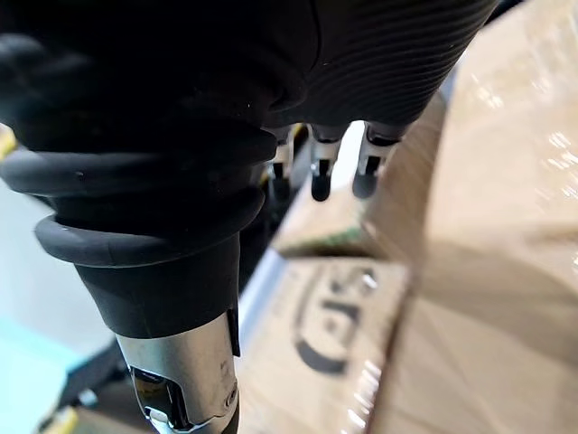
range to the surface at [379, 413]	11.2 cm
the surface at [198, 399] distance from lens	8.4 cm
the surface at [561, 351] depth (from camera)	8.1 cm
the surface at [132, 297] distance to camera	6.5 cm
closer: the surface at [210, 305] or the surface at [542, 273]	the surface at [210, 305]
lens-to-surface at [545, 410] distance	7.5 cm
